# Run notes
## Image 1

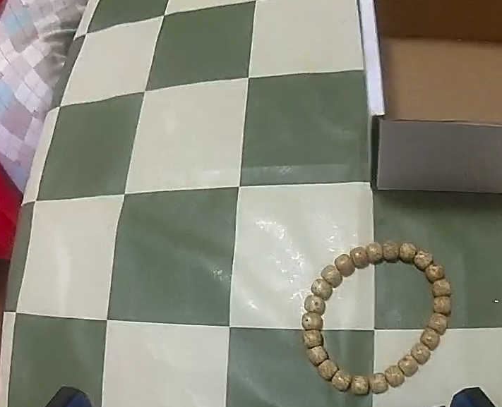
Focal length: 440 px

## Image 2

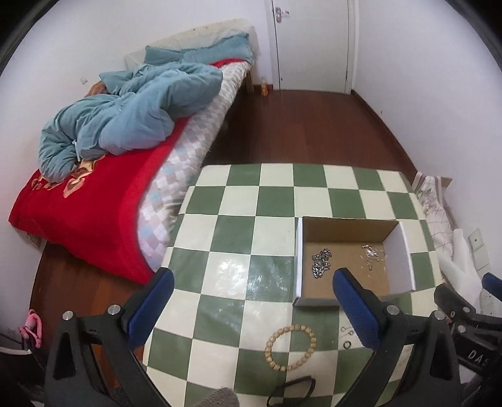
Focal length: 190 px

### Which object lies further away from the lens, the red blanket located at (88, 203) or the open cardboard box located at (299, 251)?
red blanket

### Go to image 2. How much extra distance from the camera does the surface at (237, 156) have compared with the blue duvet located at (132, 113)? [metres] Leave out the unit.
0.801

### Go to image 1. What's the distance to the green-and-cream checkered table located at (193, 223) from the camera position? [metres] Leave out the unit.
0.248

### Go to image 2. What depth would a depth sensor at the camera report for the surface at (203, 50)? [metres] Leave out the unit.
1.402

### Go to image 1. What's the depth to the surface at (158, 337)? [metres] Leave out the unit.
0.227

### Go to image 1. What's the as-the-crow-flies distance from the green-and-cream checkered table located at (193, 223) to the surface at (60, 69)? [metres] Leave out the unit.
0.235

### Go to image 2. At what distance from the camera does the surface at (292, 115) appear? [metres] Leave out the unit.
1.490

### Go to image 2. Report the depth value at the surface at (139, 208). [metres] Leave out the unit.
0.380

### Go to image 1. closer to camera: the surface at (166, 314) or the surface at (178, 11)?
surface at (166, 314)

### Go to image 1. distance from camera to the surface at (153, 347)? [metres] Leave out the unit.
0.225

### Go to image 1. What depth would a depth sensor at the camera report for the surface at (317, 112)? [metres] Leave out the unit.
0.258

